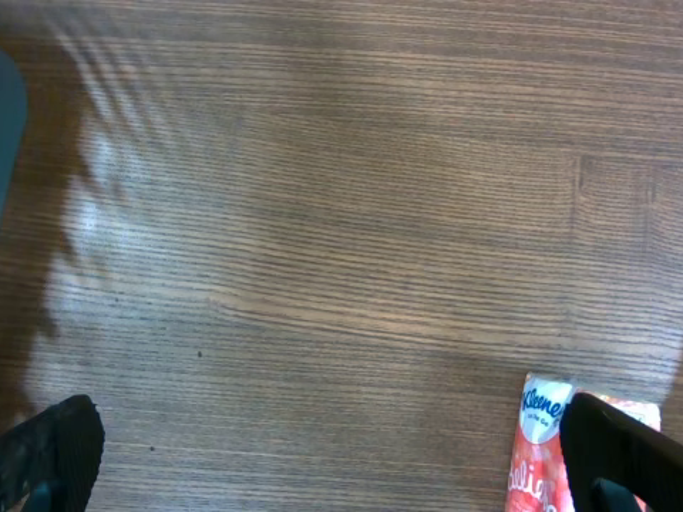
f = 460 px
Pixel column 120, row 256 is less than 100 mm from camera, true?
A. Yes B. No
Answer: B.
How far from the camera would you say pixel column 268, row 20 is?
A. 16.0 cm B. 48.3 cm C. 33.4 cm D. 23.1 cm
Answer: D.
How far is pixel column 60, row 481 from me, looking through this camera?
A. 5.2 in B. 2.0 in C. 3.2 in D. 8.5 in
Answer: C.
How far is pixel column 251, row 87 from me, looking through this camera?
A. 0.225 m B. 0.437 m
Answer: A.
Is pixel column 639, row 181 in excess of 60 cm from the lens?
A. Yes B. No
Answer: B.
